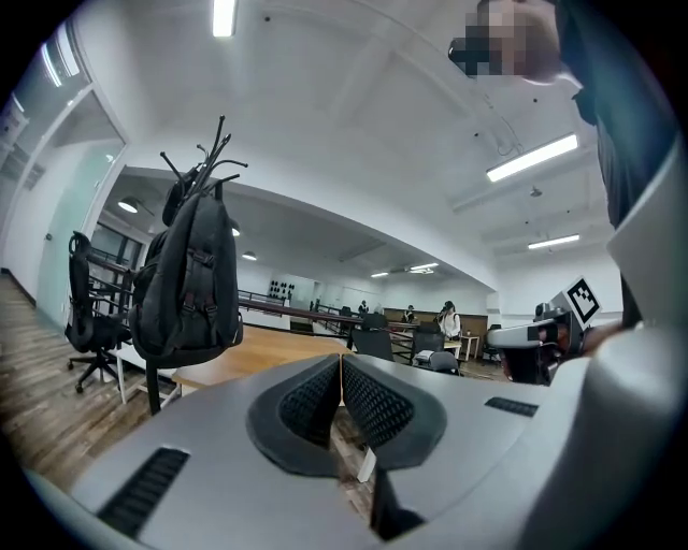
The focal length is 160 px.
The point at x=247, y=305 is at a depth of 58.5 in.
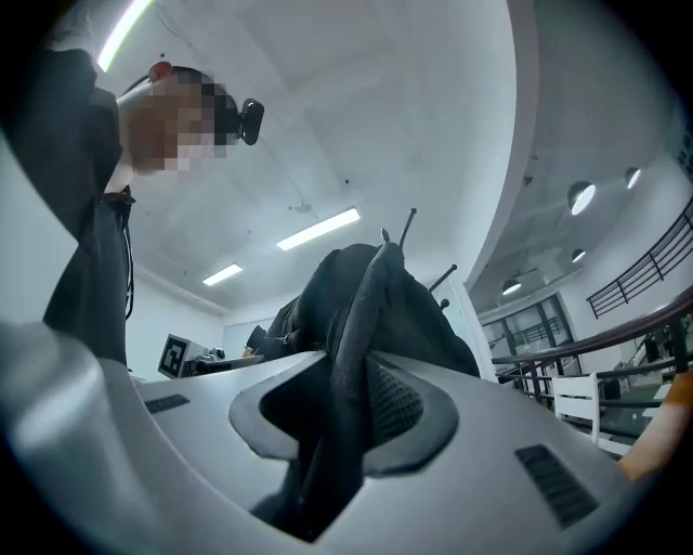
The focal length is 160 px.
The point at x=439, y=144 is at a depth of 59.9 in.
